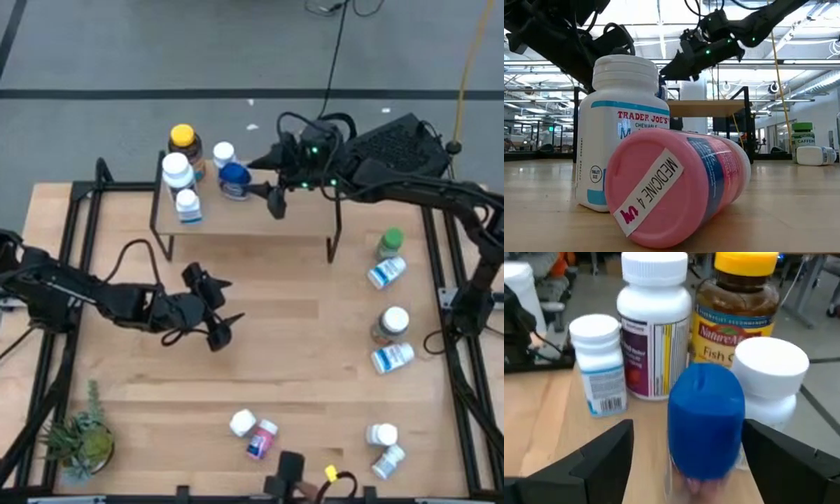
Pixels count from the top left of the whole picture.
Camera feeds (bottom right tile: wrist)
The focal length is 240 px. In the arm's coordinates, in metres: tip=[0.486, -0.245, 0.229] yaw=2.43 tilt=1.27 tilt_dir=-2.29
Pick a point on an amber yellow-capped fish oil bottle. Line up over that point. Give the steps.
Amber yellow-capped fish oil bottle: pixel (737, 307)
Going straight down, the gripper lands at: (686, 437)
Error right in the image ≈ 0.047 m
Error up in the image ≈ 0.112 m
Image right, in the arm's axes = (cos(yaw), sin(yaw)) = (cos(2.43), sin(2.43)) = (-0.757, 0.653)
Image up, in the arm's axes = (-sin(yaw), cos(yaw)) = (-0.653, -0.757)
Move = error right * image right + error up * image up = 0.047 * (-0.757, 0.653) + 0.112 * (-0.653, -0.757) = (-0.109, -0.054) m
Goal = tip + move = (0.486, -0.245) + (-0.109, -0.054) = (0.377, -0.299) m
Distance to move = sqrt((-0.109)^2 + (-0.054)^2) = 0.122 m
Already lined up (within 0.02 m)? 0.122 >= 0.02, so no
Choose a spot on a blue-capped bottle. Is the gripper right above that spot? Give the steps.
Blue-capped bottle: pixel (706, 419)
Going straight down, the gripper lands at: (686, 437)
Error right in the image ≈ 0.009 m
Error up in the image ≈ 0.003 m
Image right, in the arm's axes = (cos(yaw), sin(yaw)) = (cos(2.43), sin(2.43)) = (-0.757, 0.653)
Image up, in the arm's axes = (-sin(yaw), cos(yaw)) = (-0.653, -0.757)
Move = error right * image right + error up * image up = 0.009 * (-0.757, 0.653) + 0.003 * (-0.653, -0.757) = (-0.009, 0.004) m
Goal = tip + move = (0.486, -0.245) + (-0.009, 0.004) = (0.477, -0.241) m
Distance to move = sqrt((-0.009)^2 + 0.004^2) = 0.010 m
Lined up (within 0.02 m)? 0.010 < 0.02, so yes
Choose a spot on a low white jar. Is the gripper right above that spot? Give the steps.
Low white jar: pixel (768, 374)
Going straight down, the gripper lands at: (686, 437)
Error right in the image ≈ 0.049 m
Error up in the image ≈ 0.037 m
Image right, in the arm's axes = (cos(yaw), sin(yaw)) = (cos(2.43), sin(2.43)) = (-0.757, 0.653)
Image up, in the arm's axes = (-sin(yaw), cos(yaw)) = (-0.653, -0.757)
Move = error right * image right + error up * image up = 0.049 * (-0.757, 0.653) + 0.037 * (-0.653, -0.757) = (-0.061, 0.004) m
Goal = tip + move = (0.486, -0.245) + (-0.061, 0.004) = (0.425, -0.241) m
Distance to move = sqrt((-0.061)^2 + 0.004^2) = 0.061 m
Lined up (within 0.02 m)? 0.061 >= 0.02, so no
